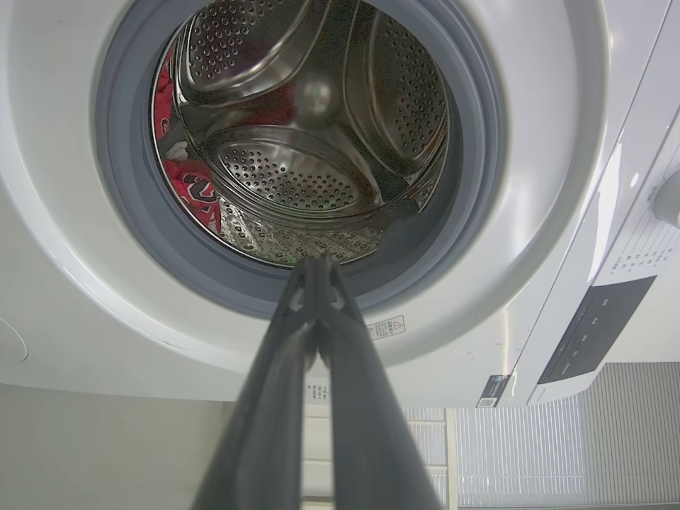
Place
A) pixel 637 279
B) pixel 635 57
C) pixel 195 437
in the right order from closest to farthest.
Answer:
pixel 635 57 < pixel 637 279 < pixel 195 437

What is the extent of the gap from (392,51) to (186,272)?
1.592 ft

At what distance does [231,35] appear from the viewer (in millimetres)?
569

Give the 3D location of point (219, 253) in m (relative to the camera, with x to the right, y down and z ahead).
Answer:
(-0.143, -0.001, 0.405)

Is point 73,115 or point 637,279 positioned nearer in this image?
point 73,115

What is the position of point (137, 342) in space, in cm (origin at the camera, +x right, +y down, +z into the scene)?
(-23.3, 10.1, 38.9)

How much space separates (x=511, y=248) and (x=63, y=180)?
423 millimetres

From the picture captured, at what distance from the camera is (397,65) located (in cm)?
58.5

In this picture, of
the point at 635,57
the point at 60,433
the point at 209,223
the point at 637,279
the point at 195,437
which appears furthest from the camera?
the point at 195,437

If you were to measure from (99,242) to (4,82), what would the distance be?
0.15 m

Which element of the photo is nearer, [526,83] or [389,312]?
[526,83]

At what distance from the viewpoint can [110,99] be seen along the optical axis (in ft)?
0.87

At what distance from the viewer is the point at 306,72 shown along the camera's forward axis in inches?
23.53

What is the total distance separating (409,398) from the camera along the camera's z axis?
1.448 feet

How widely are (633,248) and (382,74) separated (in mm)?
450

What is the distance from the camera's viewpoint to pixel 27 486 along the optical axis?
54.3 centimetres

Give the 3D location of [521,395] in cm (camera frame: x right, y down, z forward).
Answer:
(22.7, 17.7, 44.9)

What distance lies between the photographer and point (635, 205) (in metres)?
0.31

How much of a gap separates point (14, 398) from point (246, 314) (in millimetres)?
470

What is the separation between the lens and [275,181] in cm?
71.9

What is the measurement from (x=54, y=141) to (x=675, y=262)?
0.61 meters

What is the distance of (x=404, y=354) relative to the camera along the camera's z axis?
1.339ft

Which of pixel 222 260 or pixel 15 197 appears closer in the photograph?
pixel 15 197
